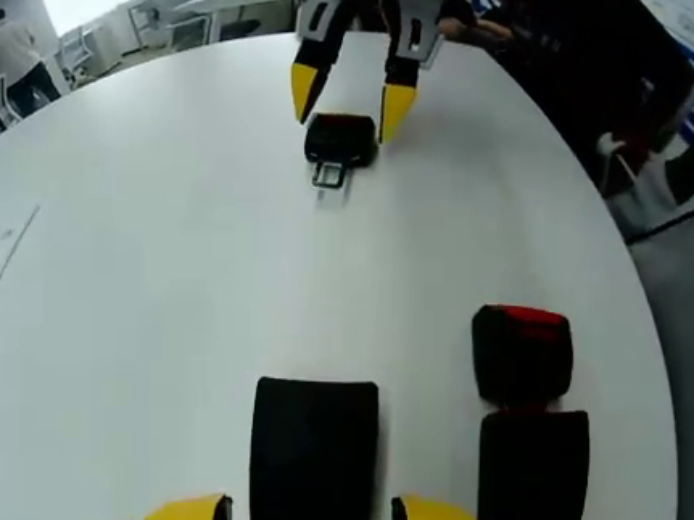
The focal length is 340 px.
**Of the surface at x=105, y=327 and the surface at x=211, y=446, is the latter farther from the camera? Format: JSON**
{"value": false}

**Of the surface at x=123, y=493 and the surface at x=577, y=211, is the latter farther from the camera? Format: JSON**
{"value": true}

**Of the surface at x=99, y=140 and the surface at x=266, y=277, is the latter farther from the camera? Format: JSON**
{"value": false}

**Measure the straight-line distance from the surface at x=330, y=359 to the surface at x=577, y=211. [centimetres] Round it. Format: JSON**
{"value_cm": 24}

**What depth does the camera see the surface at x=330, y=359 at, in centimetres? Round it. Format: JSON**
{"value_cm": 16}

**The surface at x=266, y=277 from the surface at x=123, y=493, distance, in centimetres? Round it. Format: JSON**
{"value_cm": 14}

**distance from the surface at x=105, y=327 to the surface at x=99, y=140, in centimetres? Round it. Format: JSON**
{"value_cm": 27}

